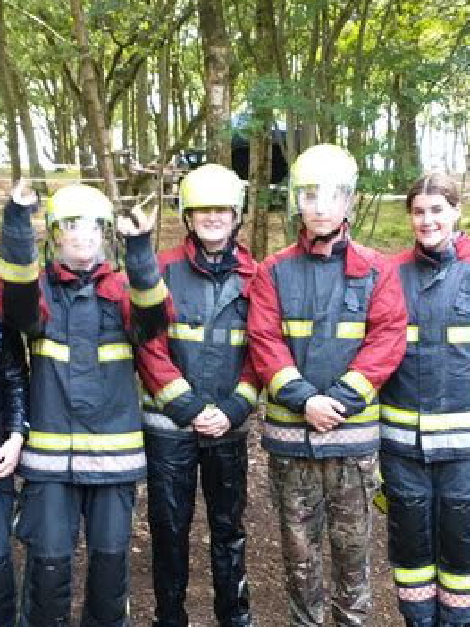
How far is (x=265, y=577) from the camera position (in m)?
4.41

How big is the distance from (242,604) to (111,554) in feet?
2.48

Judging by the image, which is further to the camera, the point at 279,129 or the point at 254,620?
the point at 279,129

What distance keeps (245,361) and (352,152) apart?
3.73 metres

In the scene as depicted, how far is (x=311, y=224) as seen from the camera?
132 inches

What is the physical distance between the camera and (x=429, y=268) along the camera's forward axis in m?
3.49

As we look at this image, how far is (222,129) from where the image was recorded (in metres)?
6.02

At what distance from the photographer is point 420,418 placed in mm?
3412

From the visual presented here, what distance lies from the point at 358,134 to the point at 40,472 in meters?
4.45

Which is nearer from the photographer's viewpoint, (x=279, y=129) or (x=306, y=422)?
(x=306, y=422)

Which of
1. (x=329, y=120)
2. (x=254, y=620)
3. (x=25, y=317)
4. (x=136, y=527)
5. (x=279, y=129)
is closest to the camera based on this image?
(x=25, y=317)

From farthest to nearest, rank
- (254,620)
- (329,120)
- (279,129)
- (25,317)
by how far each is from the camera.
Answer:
(279,129) > (329,120) > (254,620) > (25,317)

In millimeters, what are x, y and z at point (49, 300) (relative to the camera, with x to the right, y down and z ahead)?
(-722, -44, 3255)

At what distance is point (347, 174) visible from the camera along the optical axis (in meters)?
3.40

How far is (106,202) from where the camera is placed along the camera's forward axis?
331 centimetres

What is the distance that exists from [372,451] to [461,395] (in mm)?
437

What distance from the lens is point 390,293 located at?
3.35 m

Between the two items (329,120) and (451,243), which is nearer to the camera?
(451,243)

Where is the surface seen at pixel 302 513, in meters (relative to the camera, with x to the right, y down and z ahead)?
(0.29, 0.85, 3.45)

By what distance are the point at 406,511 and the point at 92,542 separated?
1340 mm

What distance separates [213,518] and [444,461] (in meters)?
1.03

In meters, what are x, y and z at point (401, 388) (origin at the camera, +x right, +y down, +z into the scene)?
(0.71, 0.32, 3.48)

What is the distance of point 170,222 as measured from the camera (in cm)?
1679
